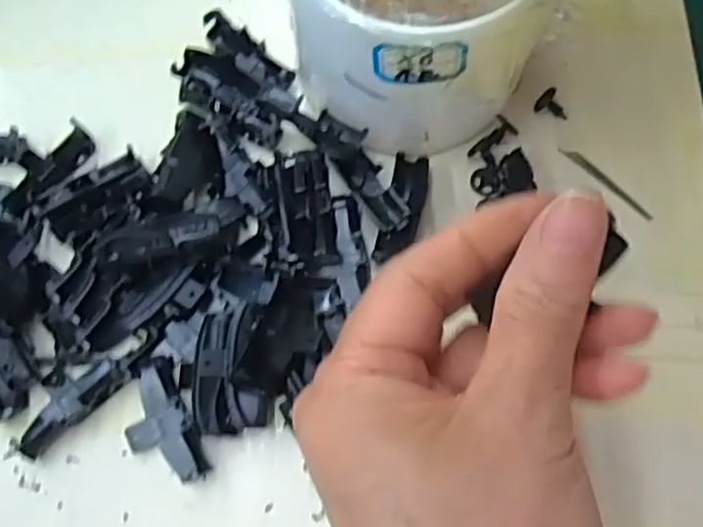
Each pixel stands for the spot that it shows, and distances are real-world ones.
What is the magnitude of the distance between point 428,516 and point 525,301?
5.3 centimetres

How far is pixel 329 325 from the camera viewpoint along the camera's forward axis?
0.788ft

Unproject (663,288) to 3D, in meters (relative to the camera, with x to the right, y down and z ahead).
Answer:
(0.107, 0.009, 0.250)

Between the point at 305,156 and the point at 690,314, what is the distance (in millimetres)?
143

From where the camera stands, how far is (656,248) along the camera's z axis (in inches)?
10.01

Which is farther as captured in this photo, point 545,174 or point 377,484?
point 545,174

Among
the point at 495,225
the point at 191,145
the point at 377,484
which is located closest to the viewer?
the point at 377,484

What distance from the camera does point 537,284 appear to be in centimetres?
16.3

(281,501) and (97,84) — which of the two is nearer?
(281,501)

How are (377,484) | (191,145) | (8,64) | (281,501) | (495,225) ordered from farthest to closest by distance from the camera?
1. (8,64)
2. (191,145)
3. (281,501)
4. (495,225)
5. (377,484)

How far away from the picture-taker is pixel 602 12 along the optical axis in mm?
284

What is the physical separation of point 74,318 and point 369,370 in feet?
0.388

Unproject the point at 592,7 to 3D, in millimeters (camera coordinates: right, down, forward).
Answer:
(95, -101, 284)

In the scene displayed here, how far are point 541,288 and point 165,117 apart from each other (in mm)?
165

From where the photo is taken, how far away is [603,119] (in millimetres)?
271

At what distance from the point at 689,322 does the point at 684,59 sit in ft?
0.345

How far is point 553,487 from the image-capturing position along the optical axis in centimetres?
14.3

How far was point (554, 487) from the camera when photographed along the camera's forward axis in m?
0.143

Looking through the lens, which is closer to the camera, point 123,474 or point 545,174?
point 123,474

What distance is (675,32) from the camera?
28.2 centimetres

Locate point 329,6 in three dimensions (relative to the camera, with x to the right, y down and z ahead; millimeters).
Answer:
(-7, -74, 203)

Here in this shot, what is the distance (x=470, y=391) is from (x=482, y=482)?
0.021 meters

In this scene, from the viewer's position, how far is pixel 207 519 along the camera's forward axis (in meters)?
0.224
